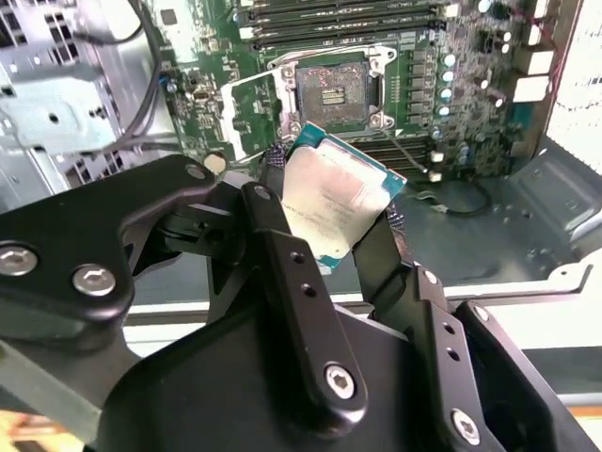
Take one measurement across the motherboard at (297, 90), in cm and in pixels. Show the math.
True size ≈ 28.2 cm
Edges: (165, 90), (512, 90)
Size in pixels = 512 - 165 = 347 px
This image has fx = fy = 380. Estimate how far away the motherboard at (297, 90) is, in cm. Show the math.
Depth = focal length * true size / size in pixels = 380 * 28.2 / 347 = 30.9 cm
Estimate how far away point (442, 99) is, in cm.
31.2
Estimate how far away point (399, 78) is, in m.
0.304
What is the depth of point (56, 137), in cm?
25.4
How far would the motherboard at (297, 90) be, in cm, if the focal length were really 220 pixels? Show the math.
Depth = focal length * true size / size in pixels = 220 * 28.2 / 347 = 17.9 cm
